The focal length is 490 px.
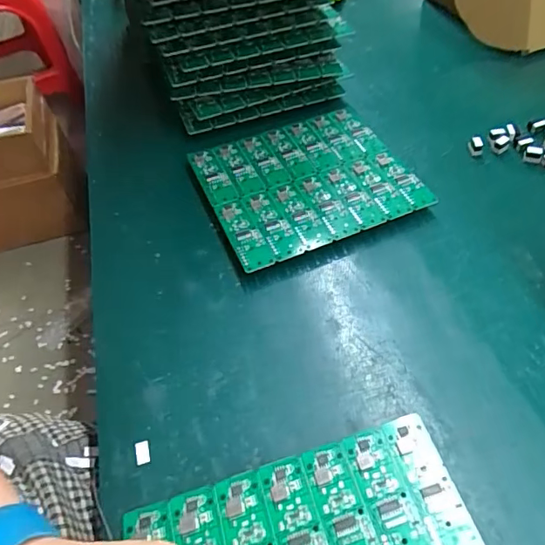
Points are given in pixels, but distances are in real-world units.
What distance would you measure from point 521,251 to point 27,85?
48.08 inches

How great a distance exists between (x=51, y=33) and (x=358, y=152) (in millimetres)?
1314

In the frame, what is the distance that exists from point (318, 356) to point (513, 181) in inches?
8.68

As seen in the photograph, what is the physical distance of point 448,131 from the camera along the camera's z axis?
0.429 metres

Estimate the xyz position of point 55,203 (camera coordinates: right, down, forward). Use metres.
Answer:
(-0.563, -0.181, 1.308)

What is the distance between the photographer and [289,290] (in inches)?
12.97

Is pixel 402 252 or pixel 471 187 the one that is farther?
pixel 471 187

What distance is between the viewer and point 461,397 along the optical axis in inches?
10.73

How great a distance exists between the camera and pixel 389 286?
0.320 m

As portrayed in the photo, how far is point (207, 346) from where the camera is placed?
30.4cm

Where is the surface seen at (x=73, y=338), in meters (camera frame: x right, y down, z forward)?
(-0.439, 0.145, 1.130)

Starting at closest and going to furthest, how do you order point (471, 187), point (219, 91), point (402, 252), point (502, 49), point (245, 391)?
point (245, 391) < point (402, 252) < point (471, 187) < point (219, 91) < point (502, 49)

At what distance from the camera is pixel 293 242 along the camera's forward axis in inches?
13.36

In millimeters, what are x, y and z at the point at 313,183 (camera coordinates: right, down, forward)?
(32, -68, 374)

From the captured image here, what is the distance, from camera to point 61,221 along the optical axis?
1.328 metres

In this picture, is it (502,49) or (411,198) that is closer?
(411,198)

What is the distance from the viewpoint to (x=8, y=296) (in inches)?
48.28

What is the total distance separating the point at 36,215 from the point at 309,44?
111.7 cm

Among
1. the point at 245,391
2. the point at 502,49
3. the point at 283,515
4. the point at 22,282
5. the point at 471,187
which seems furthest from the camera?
the point at 22,282

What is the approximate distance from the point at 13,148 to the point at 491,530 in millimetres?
1185

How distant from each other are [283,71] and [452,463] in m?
0.337

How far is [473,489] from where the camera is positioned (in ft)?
0.800
